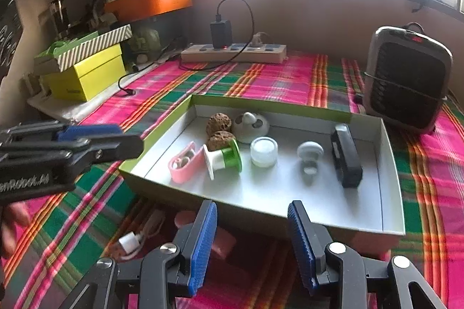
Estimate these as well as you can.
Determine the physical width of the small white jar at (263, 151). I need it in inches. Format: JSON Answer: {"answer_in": 1.1}
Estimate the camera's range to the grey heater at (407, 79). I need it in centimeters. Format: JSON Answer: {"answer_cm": 20.9}
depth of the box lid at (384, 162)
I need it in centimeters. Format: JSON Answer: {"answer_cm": 18.8}
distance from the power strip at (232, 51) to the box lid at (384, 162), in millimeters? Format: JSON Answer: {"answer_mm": 405}
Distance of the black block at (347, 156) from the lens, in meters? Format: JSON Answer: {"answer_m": 0.187}
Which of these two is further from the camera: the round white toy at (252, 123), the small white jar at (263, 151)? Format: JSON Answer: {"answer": "round white toy"}
